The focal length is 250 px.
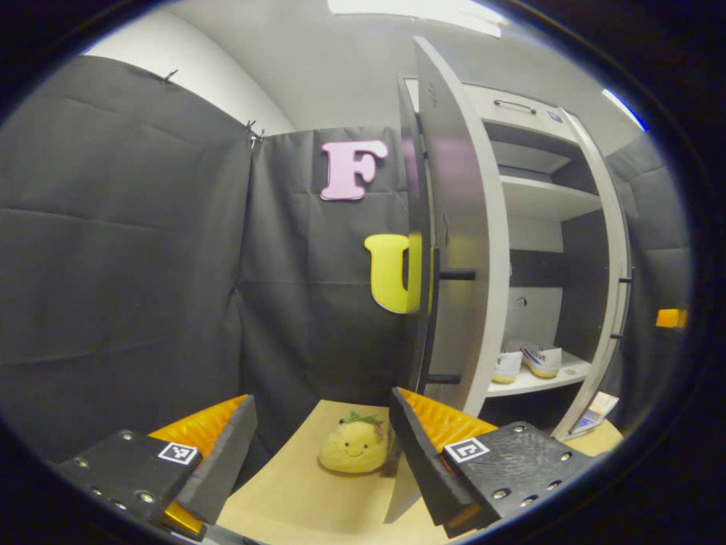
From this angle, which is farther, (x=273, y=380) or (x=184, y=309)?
(x=273, y=380)

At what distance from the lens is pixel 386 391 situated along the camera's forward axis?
976 millimetres

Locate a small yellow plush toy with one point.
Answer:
(355, 448)

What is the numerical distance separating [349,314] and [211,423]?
0.93m

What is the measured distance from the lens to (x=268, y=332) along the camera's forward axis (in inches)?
38.99

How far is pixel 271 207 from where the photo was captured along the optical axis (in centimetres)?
100.7

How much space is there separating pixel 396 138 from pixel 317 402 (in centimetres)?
145.2

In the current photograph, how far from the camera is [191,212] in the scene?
663 millimetres

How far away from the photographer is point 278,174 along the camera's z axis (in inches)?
41.60

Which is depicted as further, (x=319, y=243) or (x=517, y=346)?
(x=319, y=243)

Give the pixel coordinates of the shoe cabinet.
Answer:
[554, 202]

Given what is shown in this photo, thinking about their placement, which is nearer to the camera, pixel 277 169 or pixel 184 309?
pixel 184 309

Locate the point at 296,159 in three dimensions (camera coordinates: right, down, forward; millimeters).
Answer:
(-298, -619, 1044)

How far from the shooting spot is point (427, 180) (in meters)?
0.41

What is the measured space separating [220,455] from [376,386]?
1052 millimetres

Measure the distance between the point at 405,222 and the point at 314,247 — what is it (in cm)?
39.7

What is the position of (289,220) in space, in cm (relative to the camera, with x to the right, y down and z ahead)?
(-32.2, -26.3, 104.4)

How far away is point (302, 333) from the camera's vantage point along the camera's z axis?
3.398 ft

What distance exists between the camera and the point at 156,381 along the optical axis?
47.2 cm
